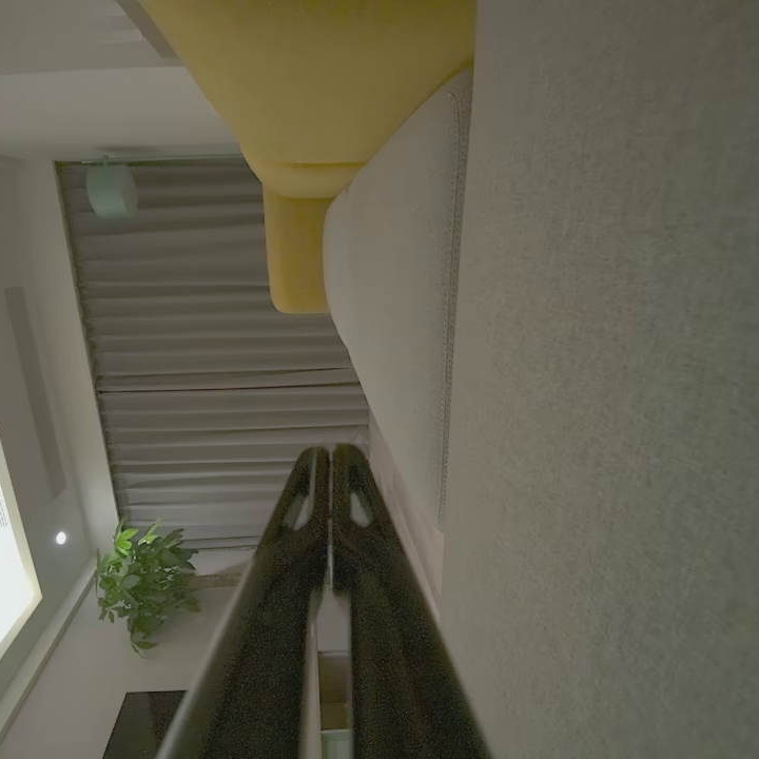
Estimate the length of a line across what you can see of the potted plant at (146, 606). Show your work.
Actual size ~ 74.6 cm
Edges: (144, 534), (148, 649)
Apparent size = sqrt((148 - 144)**2 + (649 - 534)**2) = 115 px
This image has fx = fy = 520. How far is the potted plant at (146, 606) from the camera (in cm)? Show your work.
Depth = focal length * actual size / apparent size = 520 * 74.6 / 115 = 337.3 cm
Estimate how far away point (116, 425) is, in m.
4.03
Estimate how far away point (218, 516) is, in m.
4.29
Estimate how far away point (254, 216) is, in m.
3.56
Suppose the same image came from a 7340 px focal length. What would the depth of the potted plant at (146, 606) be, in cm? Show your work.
Depth = focal length * actual size / apparent size = 7340 * 74.6 / 115 = 4761.4 cm
